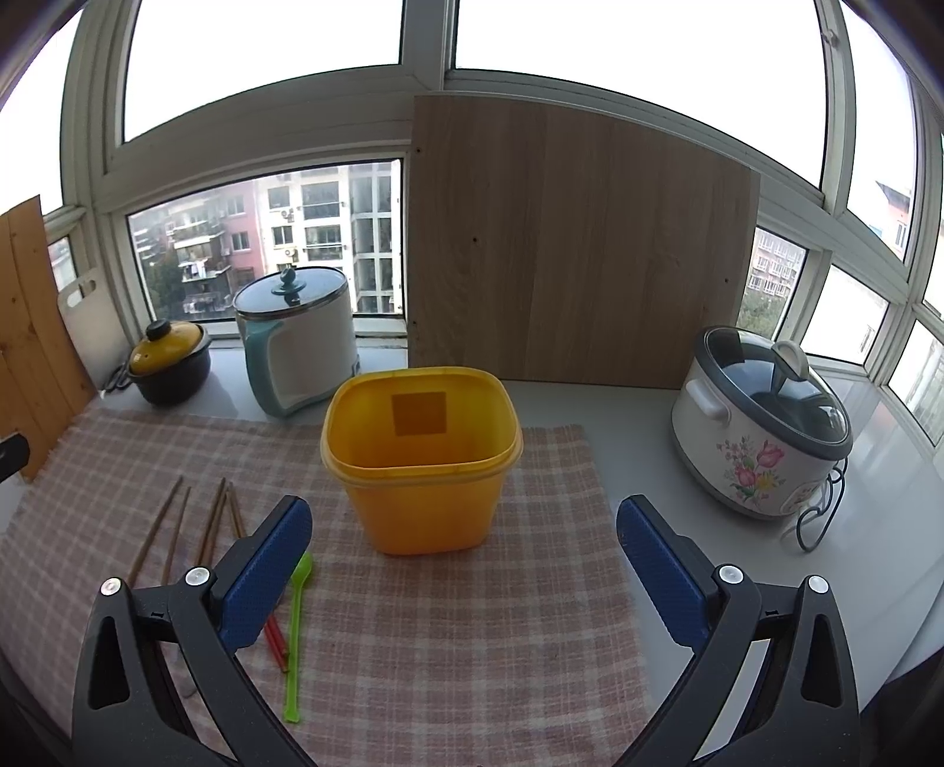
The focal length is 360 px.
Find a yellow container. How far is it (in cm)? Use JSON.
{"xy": [420, 446], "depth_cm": 35.7}
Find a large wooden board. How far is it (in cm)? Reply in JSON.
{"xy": [575, 243], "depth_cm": 44.9}
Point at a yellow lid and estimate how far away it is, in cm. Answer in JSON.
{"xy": [169, 342], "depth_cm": 42.8}
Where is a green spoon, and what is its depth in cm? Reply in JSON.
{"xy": [293, 664], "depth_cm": 21.4}
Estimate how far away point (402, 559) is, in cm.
31.3
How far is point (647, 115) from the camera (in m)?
0.399
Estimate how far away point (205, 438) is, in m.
0.406
